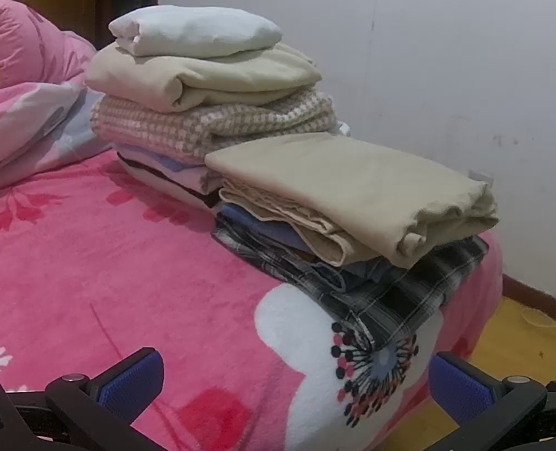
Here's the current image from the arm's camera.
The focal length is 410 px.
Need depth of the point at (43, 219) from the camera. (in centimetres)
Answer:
Maybe 48.5 cm.
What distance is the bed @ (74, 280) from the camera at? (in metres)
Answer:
Looks like 0.370 m.
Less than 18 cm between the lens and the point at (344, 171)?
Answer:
No
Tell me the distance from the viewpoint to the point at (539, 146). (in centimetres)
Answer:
Maybe 99.6 cm.
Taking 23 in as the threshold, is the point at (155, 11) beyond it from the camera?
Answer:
No
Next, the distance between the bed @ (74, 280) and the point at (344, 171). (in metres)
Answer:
approx 0.280 m
